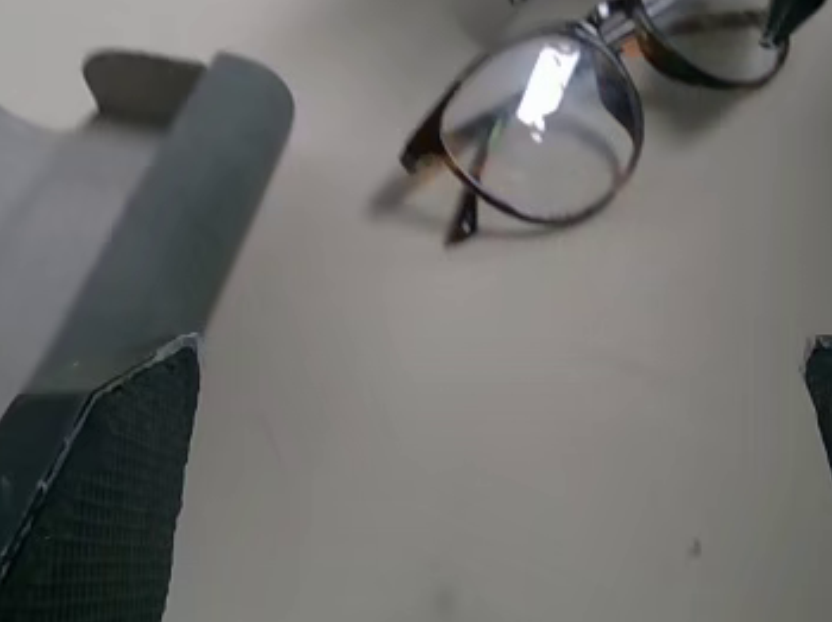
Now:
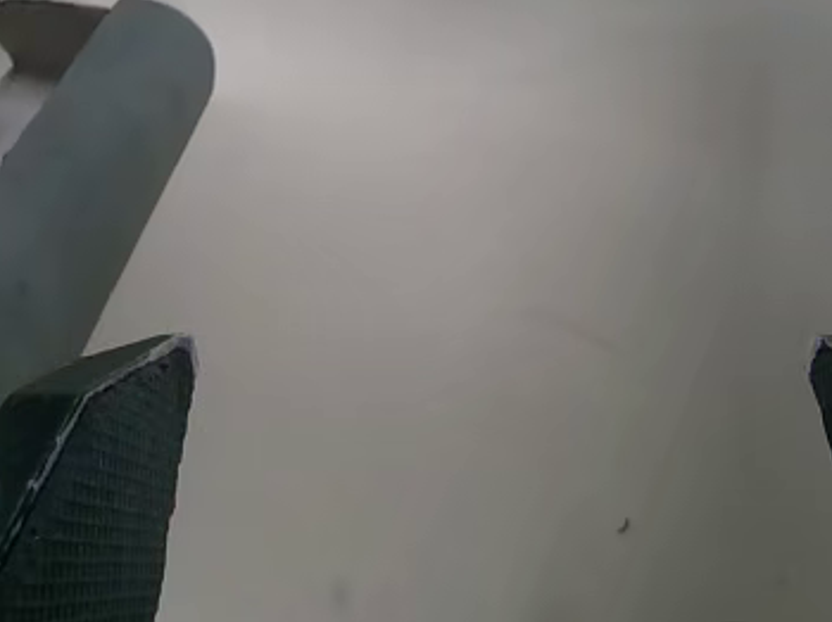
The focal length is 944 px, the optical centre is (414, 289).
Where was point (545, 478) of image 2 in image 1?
[622, 507]
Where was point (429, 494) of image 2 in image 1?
[519, 519]
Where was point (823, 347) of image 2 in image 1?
on the gripper
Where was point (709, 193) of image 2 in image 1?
[753, 256]
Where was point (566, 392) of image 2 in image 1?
[637, 431]
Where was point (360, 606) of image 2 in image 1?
[464, 617]
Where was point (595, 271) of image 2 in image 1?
[656, 323]
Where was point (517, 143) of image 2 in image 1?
[578, 203]
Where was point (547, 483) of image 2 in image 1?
[625, 511]
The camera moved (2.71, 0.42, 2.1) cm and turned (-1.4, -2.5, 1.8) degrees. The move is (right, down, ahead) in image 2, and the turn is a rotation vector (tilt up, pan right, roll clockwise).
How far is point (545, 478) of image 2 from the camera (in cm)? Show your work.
Same point in image 1: (622, 507)
Lens distortion: small
With the camera's turn undone = (622, 507) rotated by (1.4, 2.5, -1.8) degrees = (671, 478)
Shift in x = 671 - 545 = 126 px
Pixels from centre = 671 - 414 = 257 px
Depth = (focal length * move right - pixels from centre * move ahead) / shift = (944 * 2.71 - 257 * 2.1) / 126 = (2558.24 - 539.7) / 126 = 2018.54 / 126 = 16.0 cm
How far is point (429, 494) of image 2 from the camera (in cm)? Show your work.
Same point in image 1: (519, 519)
Lens distortion: small
With the camera's turn undone = (519, 519) rotated by (1.4, 2.5, -1.8) degrees = (567, 492)
Shift in x = 567 - 429 = 138 px
Pixels from centre = 567 - 414 = 153 px
Depth = (focal length * move right - pixels from centre * move ahead) / shift = (944 * 2.71 - 153 * 2.1) / 138 = (2558.24 - 321.3) / 138 = 2236.94 / 138 = 16.2 cm
